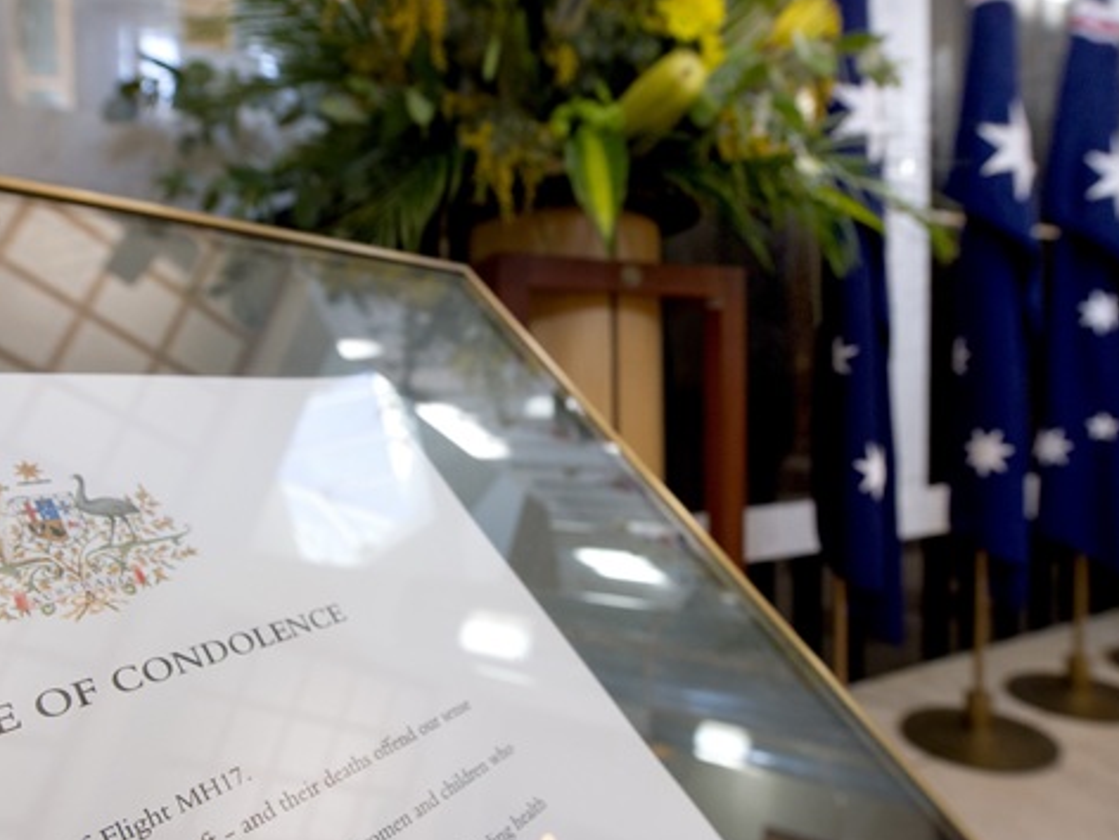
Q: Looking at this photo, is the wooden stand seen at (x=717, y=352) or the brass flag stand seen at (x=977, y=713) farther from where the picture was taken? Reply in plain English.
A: Between the wooden stand seen at (x=717, y=352) and the brass flag stand seen at (x=977, y=713), the object deeper in the scene is the brass flag stand.
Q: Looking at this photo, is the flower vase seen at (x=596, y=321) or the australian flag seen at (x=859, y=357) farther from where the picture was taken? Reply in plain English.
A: Between the flower vase seen at (x=596, y=321) and the australian flag seen at (x=859, y=357), the object deeper in the scene is the australian flag.
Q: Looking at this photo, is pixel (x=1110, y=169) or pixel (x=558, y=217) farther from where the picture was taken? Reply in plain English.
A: Between pixel (x=1110, y=169) and pixel (x=558, y=217), the object deeper in the scene is pixel (x=1110, y=169).
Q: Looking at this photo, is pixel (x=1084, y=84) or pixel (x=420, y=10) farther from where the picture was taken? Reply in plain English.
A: Between pixel (x=1084, y=84) and pixel (x=420, y=10), the object deeper in the scene is pixel (x=1084, y=84).
